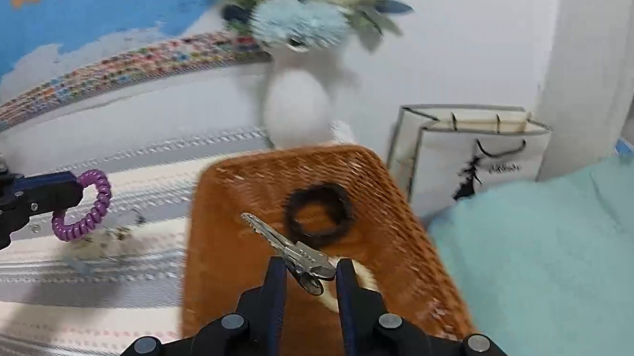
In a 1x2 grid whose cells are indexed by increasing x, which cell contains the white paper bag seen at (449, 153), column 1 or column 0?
column 1

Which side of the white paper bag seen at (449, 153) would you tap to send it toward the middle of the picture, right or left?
right

